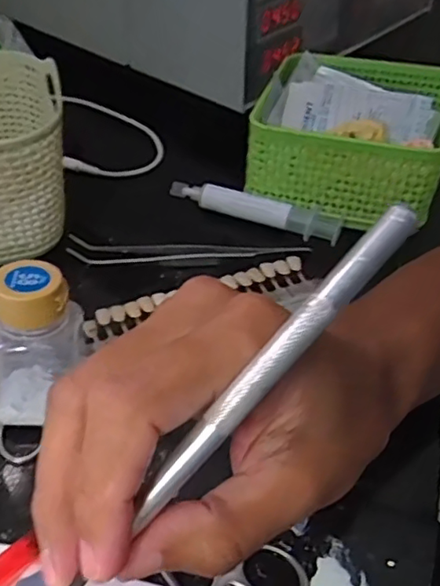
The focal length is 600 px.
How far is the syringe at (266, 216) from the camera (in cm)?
42.6
